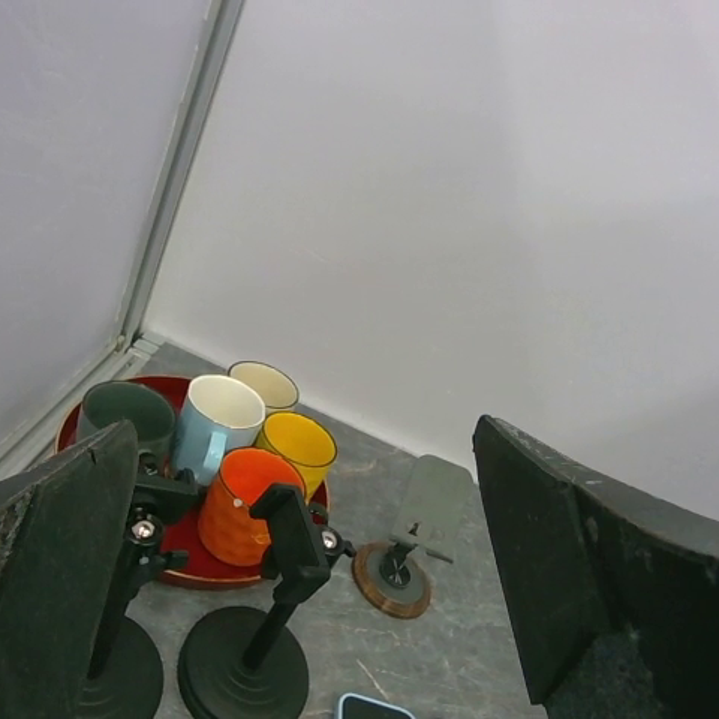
Along the gripper's pointing direction, the blue mug @ (222, 412) lies ahead of the fingertips by twenty-six centimetres.
Along the gripper's pointing direction, the black stand @ (241, 665) lies ahead of the fingertips by three centimetres.
Taken left-right from the claw, the black stand @ (241, 665) is located six centimetres to the left.
The sideways correction needed to align the end effector with the blue mug @ (222, 412) is nine centimetres to the left.
